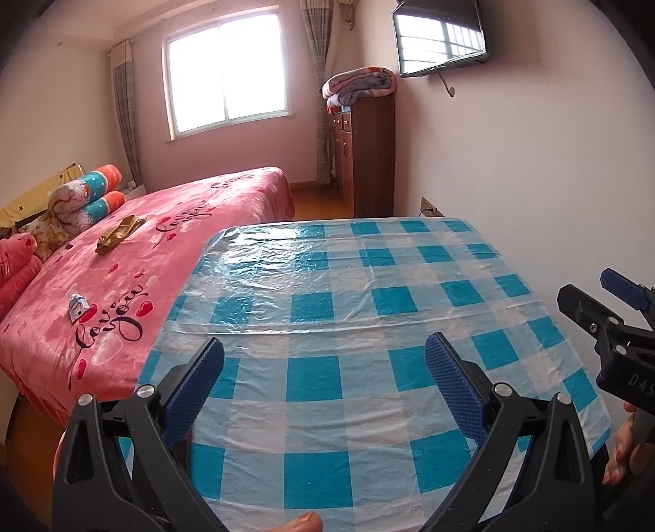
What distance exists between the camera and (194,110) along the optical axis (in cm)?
221.0

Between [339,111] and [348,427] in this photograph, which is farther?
[339,111]

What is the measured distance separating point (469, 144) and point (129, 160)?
331.4 centimetres

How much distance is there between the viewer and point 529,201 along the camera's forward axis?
1.721 ft

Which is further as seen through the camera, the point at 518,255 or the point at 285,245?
the point at 518,255

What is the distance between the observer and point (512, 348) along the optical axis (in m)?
0.244

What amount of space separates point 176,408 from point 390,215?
6.345 feet

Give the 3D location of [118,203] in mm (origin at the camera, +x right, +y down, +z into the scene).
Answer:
(-1774, -551, 1574)

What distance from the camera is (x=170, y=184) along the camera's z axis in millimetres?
2518

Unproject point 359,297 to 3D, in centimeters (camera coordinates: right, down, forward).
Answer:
(5.1, 4.2, 35.0)

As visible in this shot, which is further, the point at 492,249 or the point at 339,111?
the point at 339,111

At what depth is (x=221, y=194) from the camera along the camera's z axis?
3.918 ft

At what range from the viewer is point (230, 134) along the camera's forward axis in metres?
2.355

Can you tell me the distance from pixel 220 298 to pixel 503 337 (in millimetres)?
410

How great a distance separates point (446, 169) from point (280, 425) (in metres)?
1.150

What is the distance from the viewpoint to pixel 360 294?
0.353 metres

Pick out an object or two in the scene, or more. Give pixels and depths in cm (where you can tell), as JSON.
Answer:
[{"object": "small crumpled white-and-blue wrapper", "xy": [77, 307]}, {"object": "blue-and-white checked plastic cloth", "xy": [356, 311], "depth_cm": 32.8}, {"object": "crinkled gold foil wrapper", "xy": [118, 235], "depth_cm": 89.1}]

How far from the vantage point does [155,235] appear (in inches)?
34.05
